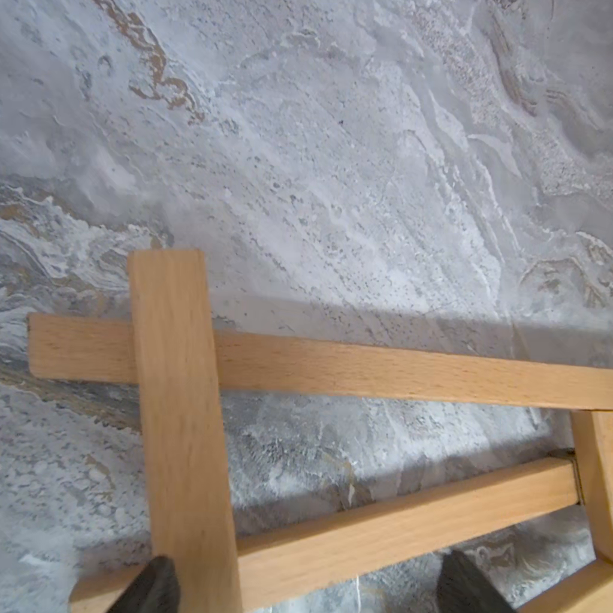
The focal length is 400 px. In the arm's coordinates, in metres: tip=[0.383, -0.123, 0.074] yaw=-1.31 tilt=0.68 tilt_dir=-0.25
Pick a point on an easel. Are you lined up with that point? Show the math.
Easel: pixel (165, 352)
Where the gripper would land, going straight down: (249, 502)
Offset right in the picture: about -0.032 m
Offset up in the picture: about 0.049 m
Picture right, in the arm's axes = (cos(yaw), sin(yaw)) = (cos(-1.31), sin(-1.31)) = (0.258, -0.966)
Picture up, in the arm's axes = (-sin(yaw), cos(yaw)) = (0.966, 0.258)
Move = offset right * picture right + offset up * picture up = -0.032 * (0.258, -0.966) + 0.049 * (0.966, 0.258) = (0.039, 0.044) m
Target = tip + move = (0.383, -0.123) + (0.039, 0.044) = (0.422, -0.079) m
Distance to move = sqrt(0.039^2 + 0.044^2) = 0.059 m
Lined up (within 0.02 m)? 0.059 >= 0.02, so no
